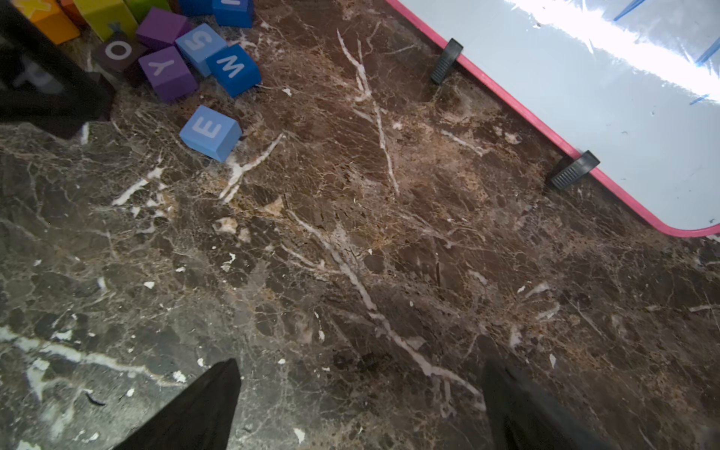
Operator: How far is the blue block at pixel [211, 133] from where the picture was taken? Round it.
Robot: 0.19 meters.
Operator: Sideways distance, fingertips to the yellow block at pixel [108, 16]? Round it.
Robot: Left 0.19 meters.
Operator: L/R offset to the blue block at pixel [211, 133] from the tips? Round it.
Robot: Left 0.11 meters.
